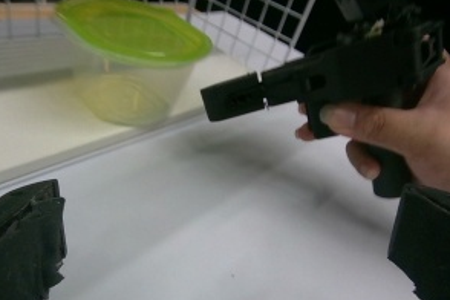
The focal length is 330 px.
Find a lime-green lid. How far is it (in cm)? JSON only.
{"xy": [133, 32], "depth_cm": 24.8}
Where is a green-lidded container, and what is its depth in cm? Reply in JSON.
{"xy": [161, 39], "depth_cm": 24.7}
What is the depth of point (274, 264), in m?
0.211
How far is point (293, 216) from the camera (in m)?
0.250
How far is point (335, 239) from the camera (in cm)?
24.4
